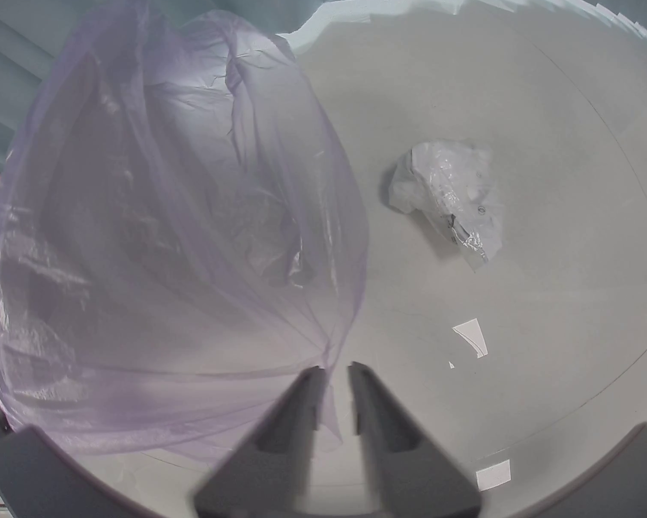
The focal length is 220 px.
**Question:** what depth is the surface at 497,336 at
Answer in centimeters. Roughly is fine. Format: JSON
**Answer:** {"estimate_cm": 18}

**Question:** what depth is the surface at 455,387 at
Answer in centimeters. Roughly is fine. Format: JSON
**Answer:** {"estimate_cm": 19}

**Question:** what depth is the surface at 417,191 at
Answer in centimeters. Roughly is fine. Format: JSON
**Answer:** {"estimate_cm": 18}

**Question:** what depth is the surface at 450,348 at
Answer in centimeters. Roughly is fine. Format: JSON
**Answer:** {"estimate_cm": 20}

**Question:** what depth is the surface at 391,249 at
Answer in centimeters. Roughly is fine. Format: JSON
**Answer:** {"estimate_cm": 23}

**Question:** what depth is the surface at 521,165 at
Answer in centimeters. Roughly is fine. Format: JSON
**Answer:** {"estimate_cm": 19}

